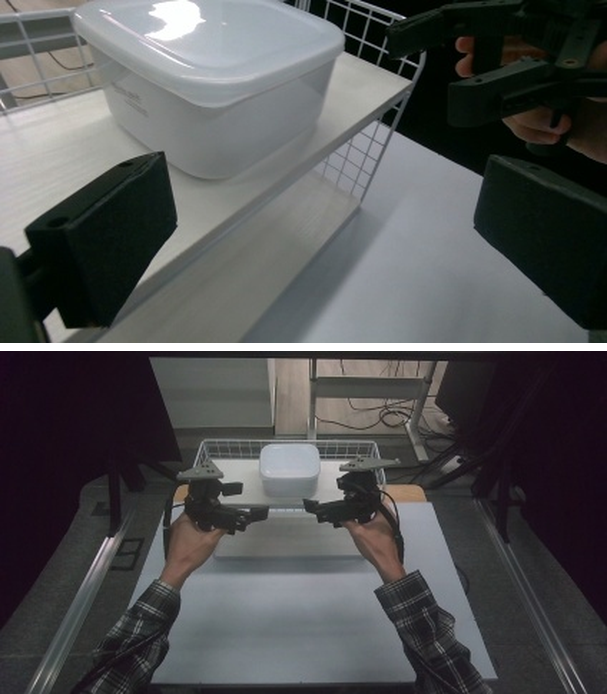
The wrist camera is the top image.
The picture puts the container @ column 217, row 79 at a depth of 126 mm.
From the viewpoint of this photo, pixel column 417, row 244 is 422 mm away.
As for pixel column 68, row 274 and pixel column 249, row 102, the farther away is pixel column 249, row 102.
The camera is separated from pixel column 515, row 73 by 134 mm.
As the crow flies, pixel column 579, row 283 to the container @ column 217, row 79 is 126 mm.
